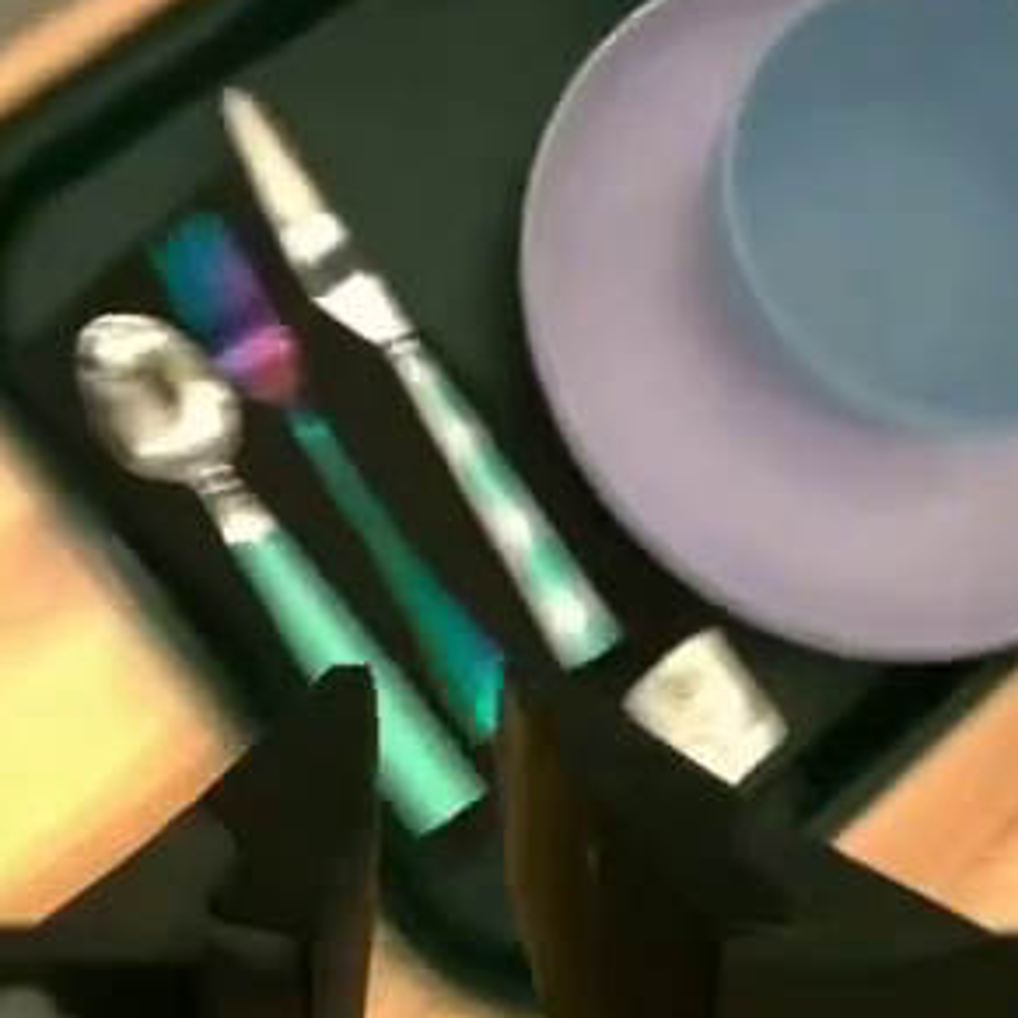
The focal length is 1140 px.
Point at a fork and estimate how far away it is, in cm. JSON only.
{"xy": [243, 306], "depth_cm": 40.3}
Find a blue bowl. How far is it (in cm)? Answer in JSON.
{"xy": [949, 194], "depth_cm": 40.9}
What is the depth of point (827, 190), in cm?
40.6
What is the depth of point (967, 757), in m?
0.412
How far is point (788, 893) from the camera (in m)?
0.063
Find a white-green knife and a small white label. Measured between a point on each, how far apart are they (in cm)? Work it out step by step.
White-green knife: at (425, 404), depth ≈ 40.4 cm
Small white label: at (701, 704), depth ≈ 39.8 cm
Gap across the image ≈ 14.4 cm
Depth gap = 40.4 − 39.8 = 0.6 cm
Total distance = √(gap across the image² + depth gap²) = √(14.4² + 0.6²) = 14.4 cm
